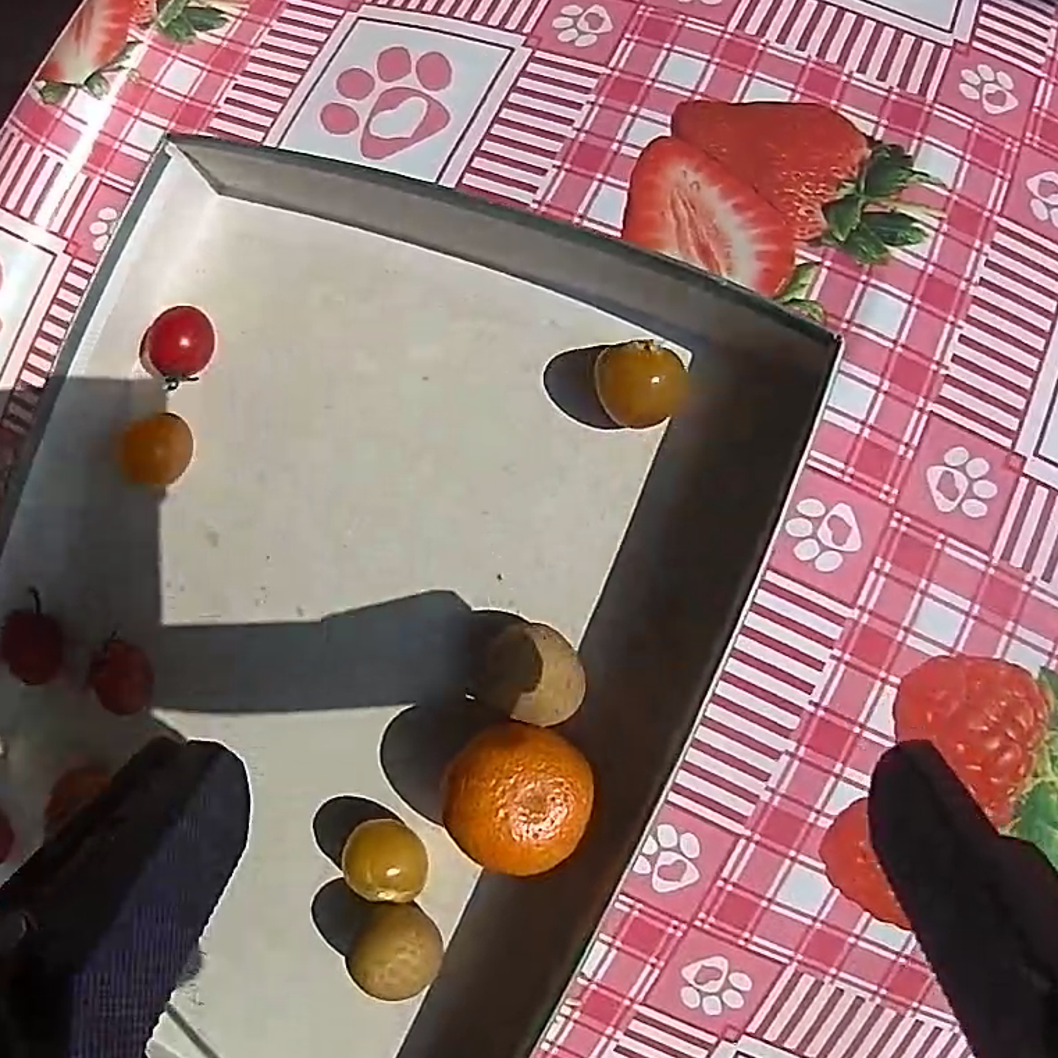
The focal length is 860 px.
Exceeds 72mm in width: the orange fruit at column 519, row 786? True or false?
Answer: False
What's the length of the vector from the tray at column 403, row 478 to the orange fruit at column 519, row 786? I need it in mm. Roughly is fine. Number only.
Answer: 94
